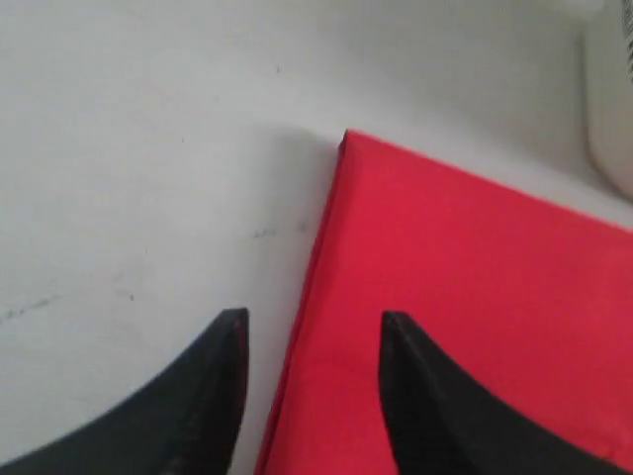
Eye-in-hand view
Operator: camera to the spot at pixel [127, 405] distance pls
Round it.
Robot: 7 centimeters
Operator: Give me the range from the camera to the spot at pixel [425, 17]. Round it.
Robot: 44 centimeters
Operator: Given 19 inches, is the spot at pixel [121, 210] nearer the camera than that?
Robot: yes
